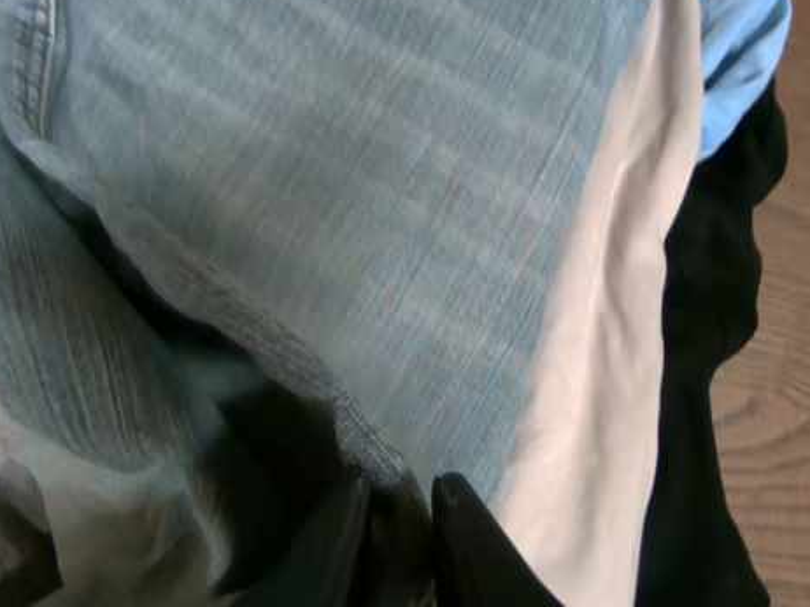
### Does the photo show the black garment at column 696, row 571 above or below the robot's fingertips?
The black garment at column 696, row 571 appears below the robot's fingertips in the photo.

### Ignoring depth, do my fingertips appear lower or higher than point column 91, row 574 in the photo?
The fingertips are higher in the photo.

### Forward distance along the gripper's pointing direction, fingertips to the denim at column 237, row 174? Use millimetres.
Still 102 mm.

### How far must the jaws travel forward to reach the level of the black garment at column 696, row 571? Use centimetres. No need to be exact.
Around 9 cm to go.

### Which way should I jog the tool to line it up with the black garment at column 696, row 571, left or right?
For the black garment at column 696, row 571, it's right.

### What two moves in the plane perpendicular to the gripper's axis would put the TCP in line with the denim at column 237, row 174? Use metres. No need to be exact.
The in-plane displacement from the gripper axis to the denim at column 237, row 174 amounts to 0.05 m to the left and 0.03 m up.

